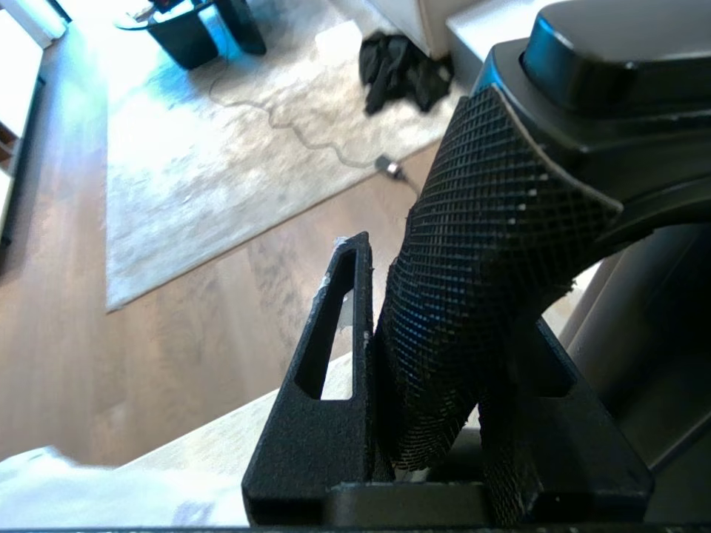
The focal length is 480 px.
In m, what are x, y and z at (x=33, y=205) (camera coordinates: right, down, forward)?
(-1.640, -0.311, 2.476)

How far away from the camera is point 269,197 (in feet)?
6.308

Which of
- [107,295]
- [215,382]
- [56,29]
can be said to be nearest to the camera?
[215,382]

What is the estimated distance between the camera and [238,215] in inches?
75.78

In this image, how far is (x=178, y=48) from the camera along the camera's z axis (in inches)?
103.62

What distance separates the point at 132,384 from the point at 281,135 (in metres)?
1.177

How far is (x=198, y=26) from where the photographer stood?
258.2 centimetres

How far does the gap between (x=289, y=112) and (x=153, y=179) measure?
71.0 cm

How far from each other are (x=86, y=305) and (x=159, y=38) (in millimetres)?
1485

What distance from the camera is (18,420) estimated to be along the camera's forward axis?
1674mm

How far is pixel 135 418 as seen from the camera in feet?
4.989

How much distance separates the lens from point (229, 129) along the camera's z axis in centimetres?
228.5

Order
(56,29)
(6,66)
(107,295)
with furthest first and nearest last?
(56,29) > (6,66) > (107,295)

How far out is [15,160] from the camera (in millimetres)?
2524

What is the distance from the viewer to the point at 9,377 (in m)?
1.812

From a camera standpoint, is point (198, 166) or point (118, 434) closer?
point (118, 434)

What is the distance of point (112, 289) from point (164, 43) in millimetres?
1426

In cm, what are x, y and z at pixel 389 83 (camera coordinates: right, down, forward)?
(13.8, -73.8, 192.1)

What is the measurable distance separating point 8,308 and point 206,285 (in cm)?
98.1

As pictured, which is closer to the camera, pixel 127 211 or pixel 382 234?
pixel 382 234

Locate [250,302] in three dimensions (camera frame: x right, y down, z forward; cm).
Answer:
(-35.9, 12.2, 164.9)

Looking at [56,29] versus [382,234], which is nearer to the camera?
[382,234]

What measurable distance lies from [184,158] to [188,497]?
6.945 ft
